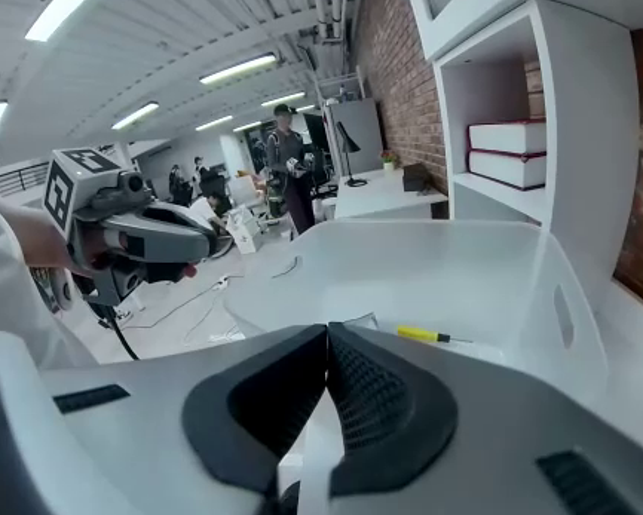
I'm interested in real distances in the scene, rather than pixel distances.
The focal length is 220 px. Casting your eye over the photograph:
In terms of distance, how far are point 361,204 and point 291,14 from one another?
2877 mm

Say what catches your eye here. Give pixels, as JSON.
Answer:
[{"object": "box", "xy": [566, 309]}, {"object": "pen", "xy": [423, 337]}]

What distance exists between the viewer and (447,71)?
1.024 feet

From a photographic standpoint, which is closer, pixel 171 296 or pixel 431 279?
pixel 431 279

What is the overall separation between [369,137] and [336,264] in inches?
86.90

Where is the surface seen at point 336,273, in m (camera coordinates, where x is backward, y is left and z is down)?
(-0.446, -0.029, 0.033)

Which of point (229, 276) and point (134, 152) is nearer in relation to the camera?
point (229, 276)

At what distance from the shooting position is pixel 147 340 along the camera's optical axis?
5.526ft

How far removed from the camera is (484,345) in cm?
34.8

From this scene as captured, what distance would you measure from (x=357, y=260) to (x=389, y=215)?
0.794 metres

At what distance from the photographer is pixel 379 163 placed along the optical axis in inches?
88.91

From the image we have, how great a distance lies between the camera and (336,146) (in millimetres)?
2248

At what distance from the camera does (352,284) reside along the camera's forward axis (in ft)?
1.497

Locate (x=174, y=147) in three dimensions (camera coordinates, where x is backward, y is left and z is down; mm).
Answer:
(-3854, 3139, -2184)

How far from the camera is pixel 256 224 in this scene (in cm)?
291.8

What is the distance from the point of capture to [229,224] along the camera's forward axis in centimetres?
271.6

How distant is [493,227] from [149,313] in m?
2.724

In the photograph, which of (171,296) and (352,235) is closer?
(352,235)
